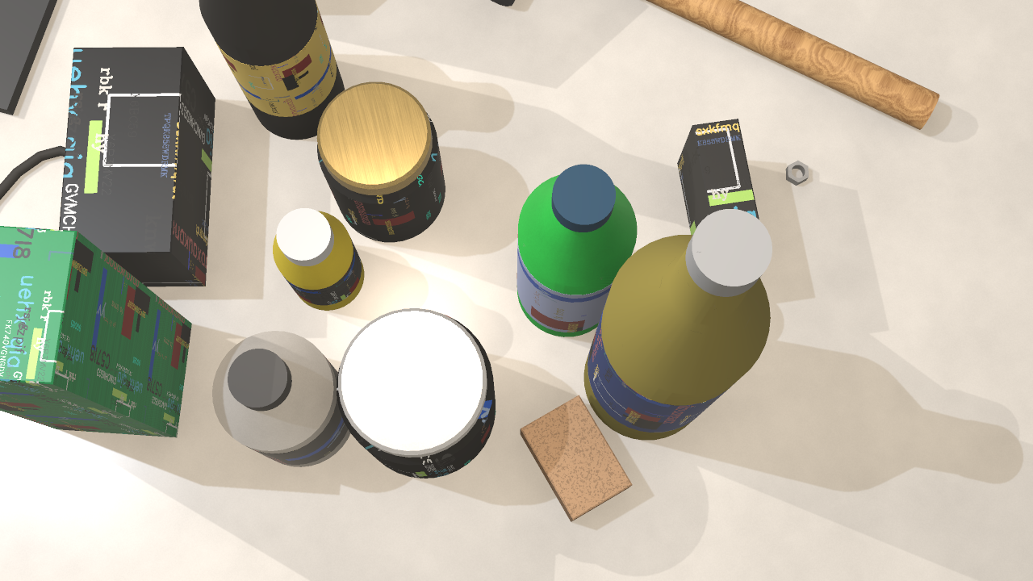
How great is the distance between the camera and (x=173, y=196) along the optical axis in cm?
69.0

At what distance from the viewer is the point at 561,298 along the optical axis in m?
0.654

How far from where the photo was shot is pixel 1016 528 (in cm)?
72.7

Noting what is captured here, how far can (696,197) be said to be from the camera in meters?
0.734

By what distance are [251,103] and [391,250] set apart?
124 mm

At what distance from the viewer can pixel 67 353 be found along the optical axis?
0.552 metres

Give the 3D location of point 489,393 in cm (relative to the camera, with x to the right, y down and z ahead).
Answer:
(-1.4, 5.5, 65.0)

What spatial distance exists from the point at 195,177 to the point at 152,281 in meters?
0.069

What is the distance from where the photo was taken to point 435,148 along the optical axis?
689 mm

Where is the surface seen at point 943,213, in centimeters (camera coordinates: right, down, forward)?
(27.0, -4.9, 77.2)

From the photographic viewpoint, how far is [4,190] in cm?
76.8

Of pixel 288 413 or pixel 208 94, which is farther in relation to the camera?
pixel 208 94

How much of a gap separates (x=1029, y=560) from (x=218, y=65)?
0.588 metres

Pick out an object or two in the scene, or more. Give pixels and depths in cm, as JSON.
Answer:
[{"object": "jar", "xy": [417, 392], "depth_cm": 63.1}, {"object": "bottle", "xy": [680, 326], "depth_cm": 51.9}]

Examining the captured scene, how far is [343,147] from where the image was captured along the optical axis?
0.669 m

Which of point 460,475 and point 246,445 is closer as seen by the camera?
point 246,445

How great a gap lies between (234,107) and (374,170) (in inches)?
6.63
